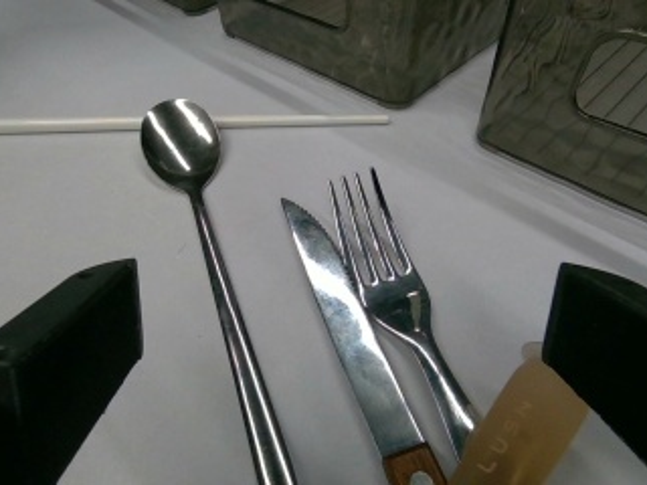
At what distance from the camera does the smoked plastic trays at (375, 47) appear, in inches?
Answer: Estimated at 8.3 inches.
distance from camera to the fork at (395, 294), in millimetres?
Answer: 154 millimetres or so.
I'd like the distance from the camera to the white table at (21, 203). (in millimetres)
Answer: Roughly 195 millimetres.
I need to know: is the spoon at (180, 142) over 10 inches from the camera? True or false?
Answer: false
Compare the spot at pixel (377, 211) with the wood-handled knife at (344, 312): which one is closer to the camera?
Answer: That would be the wood-handled knife at (344, 312).
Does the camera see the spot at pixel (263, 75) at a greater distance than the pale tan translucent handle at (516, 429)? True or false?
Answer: true
